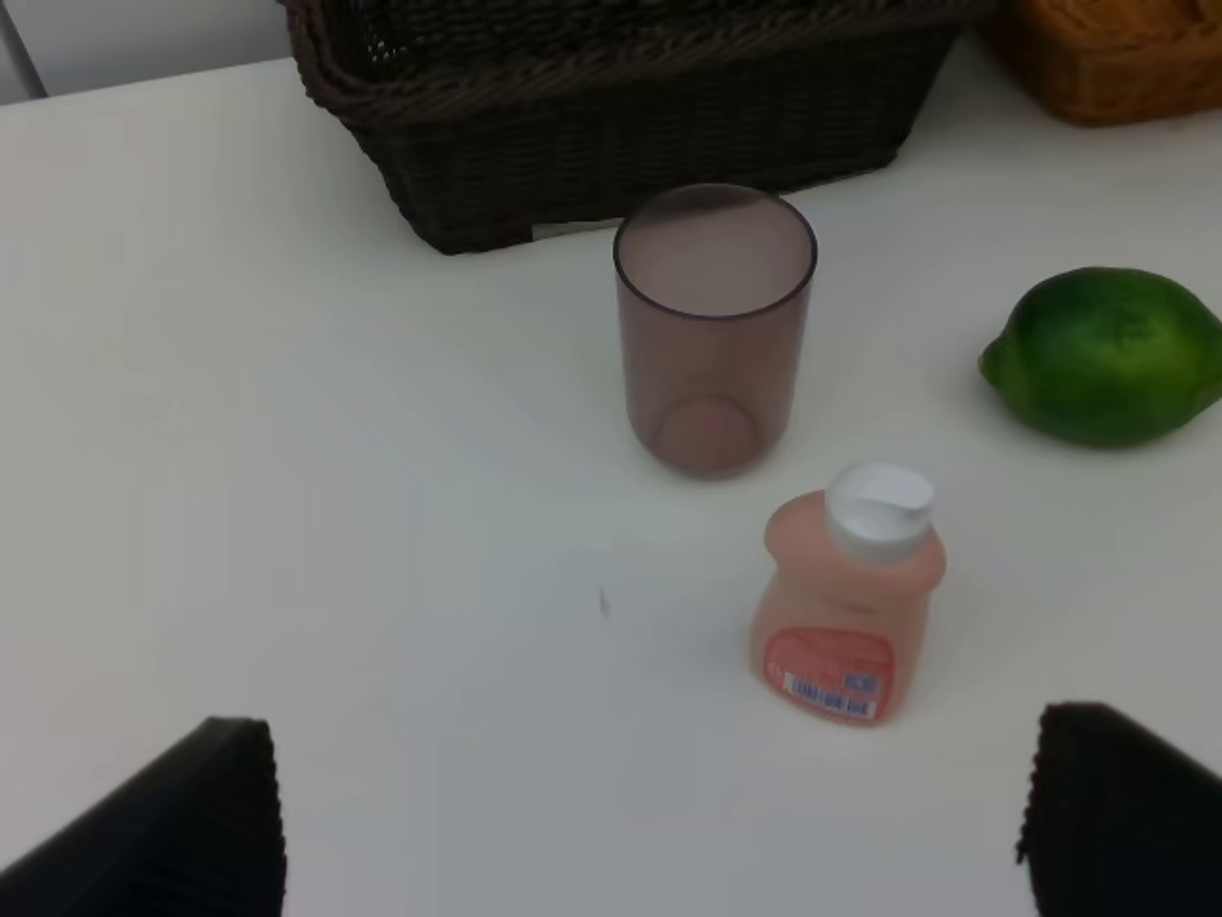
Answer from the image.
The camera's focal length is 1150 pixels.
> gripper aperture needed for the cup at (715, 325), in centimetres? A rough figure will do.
Approximately 6 centimetres.
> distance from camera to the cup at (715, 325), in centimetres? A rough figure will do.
It's 37 centimetres away.
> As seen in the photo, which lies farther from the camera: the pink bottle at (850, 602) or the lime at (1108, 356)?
The lime, by depth.
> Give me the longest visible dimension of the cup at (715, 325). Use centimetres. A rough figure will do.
Maybe 11 centimetres.
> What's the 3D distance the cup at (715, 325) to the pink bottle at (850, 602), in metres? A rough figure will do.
approx 0.10 metres
